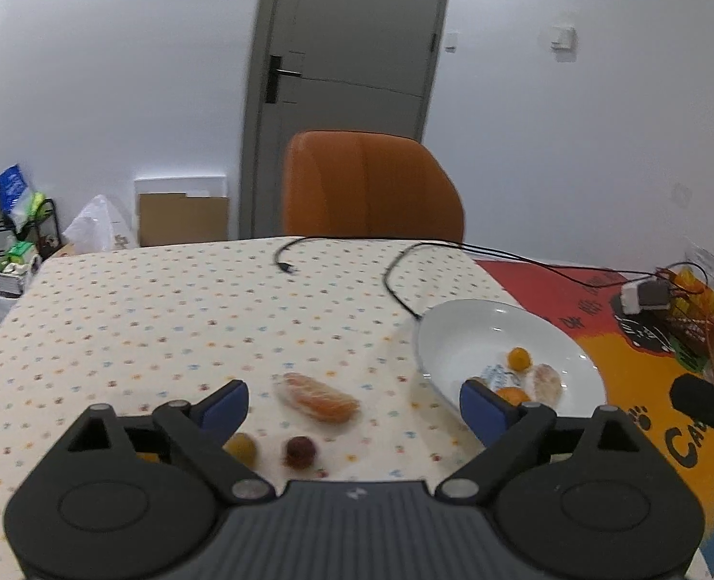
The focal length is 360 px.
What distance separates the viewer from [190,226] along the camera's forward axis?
147.8 cm

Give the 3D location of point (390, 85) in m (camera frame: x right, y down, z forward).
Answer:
(0.155, -0.956, 1.478)

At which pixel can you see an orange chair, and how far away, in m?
(369,190), 0.722 m

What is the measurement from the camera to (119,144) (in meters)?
1.237

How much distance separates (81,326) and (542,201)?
1.152 meters

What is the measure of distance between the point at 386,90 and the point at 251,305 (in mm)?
1485

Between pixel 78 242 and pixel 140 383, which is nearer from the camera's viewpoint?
pixel 140 383

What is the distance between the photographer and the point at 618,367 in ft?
1.229

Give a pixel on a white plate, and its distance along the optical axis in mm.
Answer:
[461,334], 357 mm

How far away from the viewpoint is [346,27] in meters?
1.273

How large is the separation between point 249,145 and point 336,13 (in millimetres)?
729

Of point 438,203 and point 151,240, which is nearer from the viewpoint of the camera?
point 438,203

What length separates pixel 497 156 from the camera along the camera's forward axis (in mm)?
1165

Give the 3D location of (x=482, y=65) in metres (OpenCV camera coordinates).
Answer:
(0.496, -0.898, 1.159)

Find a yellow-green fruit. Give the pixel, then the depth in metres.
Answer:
(242, 447), 0.208 metres

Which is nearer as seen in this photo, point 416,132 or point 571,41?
point 571,41

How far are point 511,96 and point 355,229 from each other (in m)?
0.858

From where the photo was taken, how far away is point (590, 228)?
81.7cm

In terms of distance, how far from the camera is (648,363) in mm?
392

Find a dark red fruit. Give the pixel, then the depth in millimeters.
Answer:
[301, 450], 215 millimeters

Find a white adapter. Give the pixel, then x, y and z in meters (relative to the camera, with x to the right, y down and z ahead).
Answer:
(640, 296), at (0.502, 0.008, 0.487)

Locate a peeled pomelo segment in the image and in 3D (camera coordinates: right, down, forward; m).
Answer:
(546, 380), at (0.183, 0.086, 0.303)

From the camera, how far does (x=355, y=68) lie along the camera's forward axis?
1.394 metres
